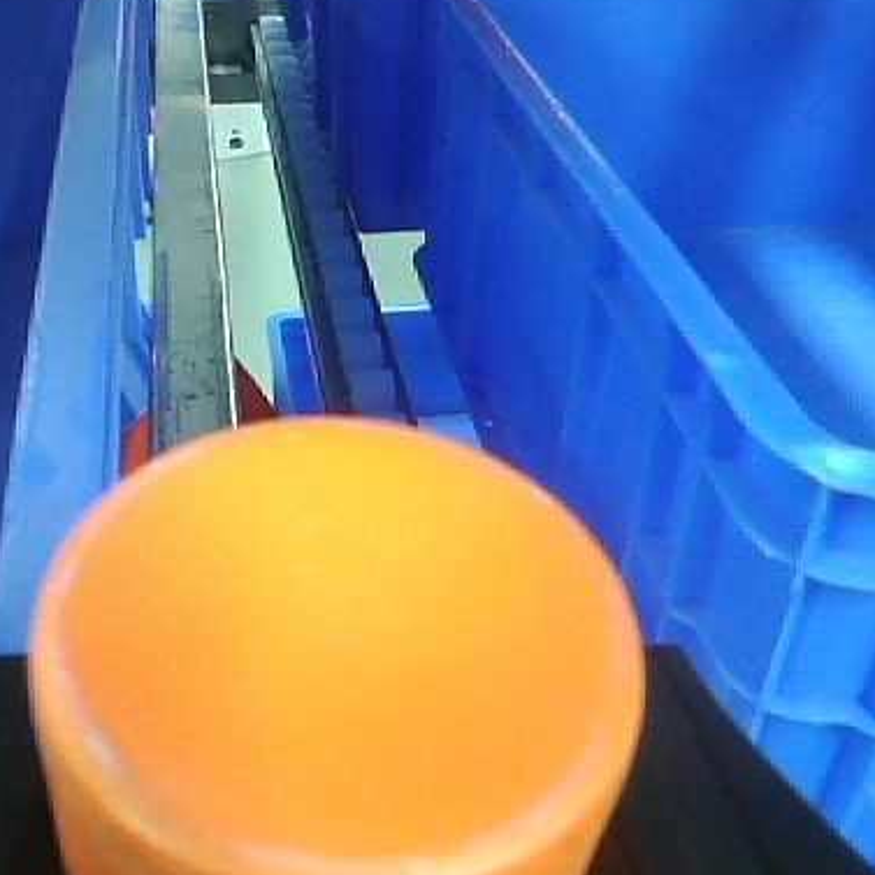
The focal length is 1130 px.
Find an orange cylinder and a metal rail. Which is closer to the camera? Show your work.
Orange cylinder: pixel (340, 681), depth ≈ 8.2 cm
Metal rail: pixel (191, 286), depth ≈ 54.3 cm
Depths: 8.2 < 54.3
Closer to the camera: orange cylinder
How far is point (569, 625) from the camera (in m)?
0.09
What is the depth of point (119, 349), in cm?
25.6
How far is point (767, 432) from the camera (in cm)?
23.5
